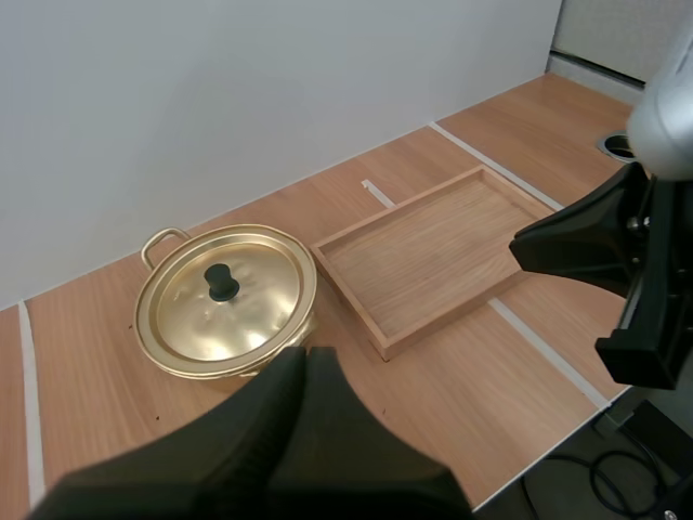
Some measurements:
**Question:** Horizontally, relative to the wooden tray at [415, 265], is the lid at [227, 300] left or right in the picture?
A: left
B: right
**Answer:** A

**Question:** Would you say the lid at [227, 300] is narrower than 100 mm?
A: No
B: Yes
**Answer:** A

